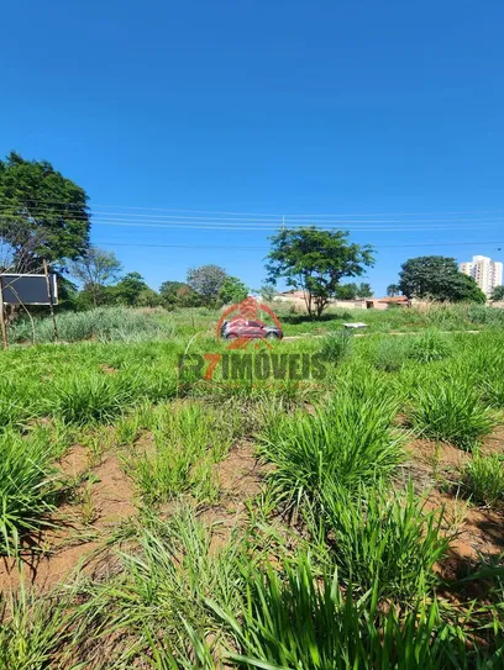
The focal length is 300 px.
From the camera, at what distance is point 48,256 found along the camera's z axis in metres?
21.9

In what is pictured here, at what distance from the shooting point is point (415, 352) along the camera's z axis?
17.0 feet

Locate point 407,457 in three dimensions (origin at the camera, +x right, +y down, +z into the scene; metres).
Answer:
(1.05, 0.83, 2.00)

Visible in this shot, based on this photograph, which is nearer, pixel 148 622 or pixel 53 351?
pixel 148 622

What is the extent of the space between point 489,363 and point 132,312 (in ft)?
44.8

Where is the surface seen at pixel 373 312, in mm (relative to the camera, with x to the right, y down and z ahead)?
(9537, -1651, 23562)

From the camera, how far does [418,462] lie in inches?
84.1

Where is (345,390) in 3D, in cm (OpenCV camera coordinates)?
(87, 53, 279)

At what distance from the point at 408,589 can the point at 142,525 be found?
1.27m

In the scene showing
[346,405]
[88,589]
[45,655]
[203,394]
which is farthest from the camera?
[203,394]

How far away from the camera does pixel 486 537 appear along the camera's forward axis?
1.51 meters

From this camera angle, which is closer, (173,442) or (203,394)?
(173,442)

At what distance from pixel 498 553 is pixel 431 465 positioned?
696 mm

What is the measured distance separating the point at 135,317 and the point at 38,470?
38.6 ft

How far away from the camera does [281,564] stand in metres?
1.37

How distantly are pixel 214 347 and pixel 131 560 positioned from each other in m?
4.73

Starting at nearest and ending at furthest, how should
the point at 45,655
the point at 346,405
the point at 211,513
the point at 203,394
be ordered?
the point at 45,655
the point at 211,513
the point at 346,405
the point at 203,394

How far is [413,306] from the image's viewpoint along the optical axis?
20269 millimetres

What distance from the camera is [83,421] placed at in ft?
8.85

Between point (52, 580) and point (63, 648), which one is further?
point (52, 580)

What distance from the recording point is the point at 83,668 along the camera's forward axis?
39.6 inches

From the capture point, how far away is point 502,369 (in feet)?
11.6

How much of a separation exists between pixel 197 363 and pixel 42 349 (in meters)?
3.99
